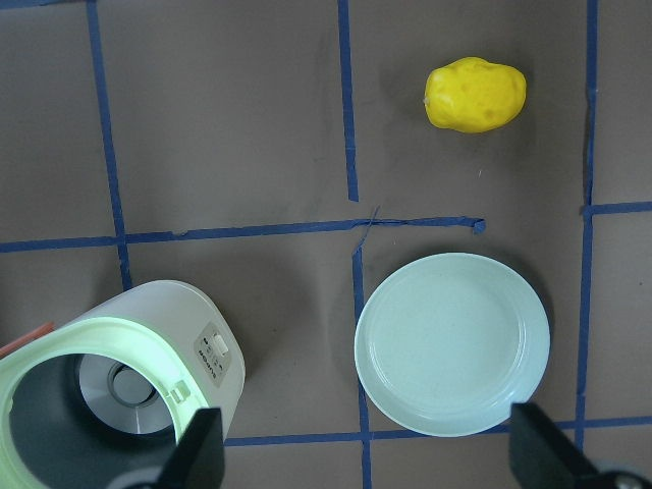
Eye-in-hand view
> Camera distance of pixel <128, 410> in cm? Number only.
46.0
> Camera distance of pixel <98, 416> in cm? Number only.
46.2
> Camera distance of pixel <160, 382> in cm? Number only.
33.2
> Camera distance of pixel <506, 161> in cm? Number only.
47.4
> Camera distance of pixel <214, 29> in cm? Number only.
45.5
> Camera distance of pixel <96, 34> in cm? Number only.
45.7
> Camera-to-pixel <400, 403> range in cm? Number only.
50.6
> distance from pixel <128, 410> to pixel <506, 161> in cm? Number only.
44.9
